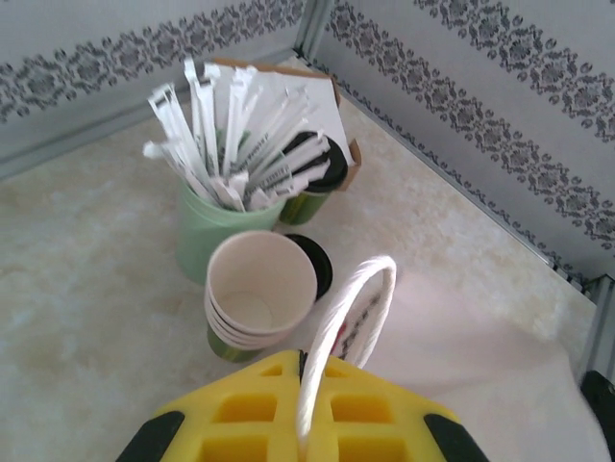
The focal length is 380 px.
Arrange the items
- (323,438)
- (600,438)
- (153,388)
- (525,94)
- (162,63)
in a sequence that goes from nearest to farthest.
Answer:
(323,438) < (153,388) < (600,438) < (162,63) < (525,94)

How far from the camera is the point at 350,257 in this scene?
0.531m

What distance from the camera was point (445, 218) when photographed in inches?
24.74

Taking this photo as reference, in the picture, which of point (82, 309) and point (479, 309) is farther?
point (479, 309)

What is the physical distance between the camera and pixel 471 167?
727mm

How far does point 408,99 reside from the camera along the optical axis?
2.414 feet

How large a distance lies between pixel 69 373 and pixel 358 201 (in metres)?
0.431

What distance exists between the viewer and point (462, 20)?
0.602 metres

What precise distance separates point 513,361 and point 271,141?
0.442 m

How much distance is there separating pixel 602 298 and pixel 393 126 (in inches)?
19.19

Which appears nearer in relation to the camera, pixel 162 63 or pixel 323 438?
pixel 323 438

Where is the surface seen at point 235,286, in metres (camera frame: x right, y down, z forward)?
(-0.066, 0.053, 0.382)

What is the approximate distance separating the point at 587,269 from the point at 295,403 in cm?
81.1

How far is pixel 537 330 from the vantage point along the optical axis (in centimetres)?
55.9

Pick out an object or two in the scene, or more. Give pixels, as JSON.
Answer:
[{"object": "takeout coffee", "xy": [330, 176]}]

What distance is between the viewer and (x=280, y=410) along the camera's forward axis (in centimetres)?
6.6

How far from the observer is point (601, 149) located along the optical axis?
0.574m

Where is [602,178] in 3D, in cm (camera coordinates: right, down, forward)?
(48.0, -8.8, 59.4)
